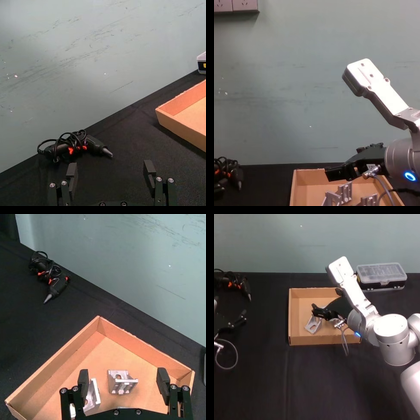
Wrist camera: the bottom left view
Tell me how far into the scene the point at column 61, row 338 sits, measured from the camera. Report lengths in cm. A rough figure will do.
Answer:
33 centimeters
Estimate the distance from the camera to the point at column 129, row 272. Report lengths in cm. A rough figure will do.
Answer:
71 centimeters
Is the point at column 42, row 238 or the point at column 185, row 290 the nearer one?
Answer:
the point at column 185, row 290
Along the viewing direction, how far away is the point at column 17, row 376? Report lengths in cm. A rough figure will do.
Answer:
26 centimeters
